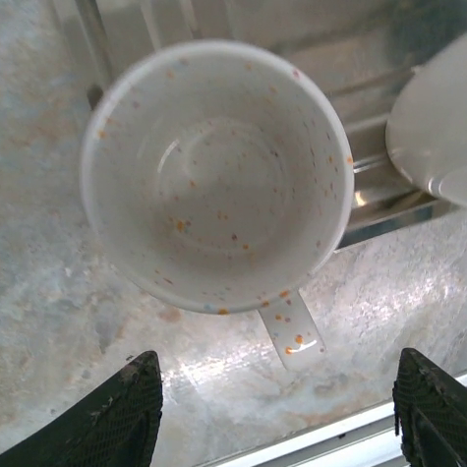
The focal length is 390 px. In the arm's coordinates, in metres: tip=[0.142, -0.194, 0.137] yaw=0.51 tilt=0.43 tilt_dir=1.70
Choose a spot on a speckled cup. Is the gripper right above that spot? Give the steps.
Speckled cup: at (215, 178)
Where the gripper would land: (240, 276)
Gap right in the picture ≈ -0.013 m
Gap up in the picture ≈ 0.057 m
Picture right, in the arm's axes = (cos(yaw), sin(yaw)) = (cos(0.51), sin(0.51)) = (0.873, 0.488)
Picture up, in the arm's axes = (-sin(yaw), cos(yaw)) = (-0.488, 0.873)
Move = gap right × picture right + gap up × picture up = -0.013 × (0.873, 0.488) + 0.057 × (-0.488, 0.873) = (-0.039, 0.043) m
Goal = tip + move = (0.142, -0.194) + (-0.039, 0.043) = (0.103, -0.151) m
Length of the move = √((-0.039)² + 0.043²) = 0.058 m
Lined up (within 0.02 m)? 0.058 ≥ 0.02, so no
